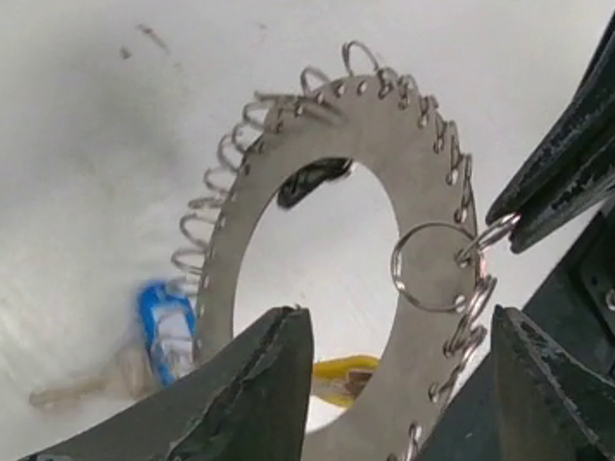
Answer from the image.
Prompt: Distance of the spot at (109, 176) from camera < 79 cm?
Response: yes

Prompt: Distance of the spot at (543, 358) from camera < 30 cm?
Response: yes

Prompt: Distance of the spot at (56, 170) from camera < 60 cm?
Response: yes

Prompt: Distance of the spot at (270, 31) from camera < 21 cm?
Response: no

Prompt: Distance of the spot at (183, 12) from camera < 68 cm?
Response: yes

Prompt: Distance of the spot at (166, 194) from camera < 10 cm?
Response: no

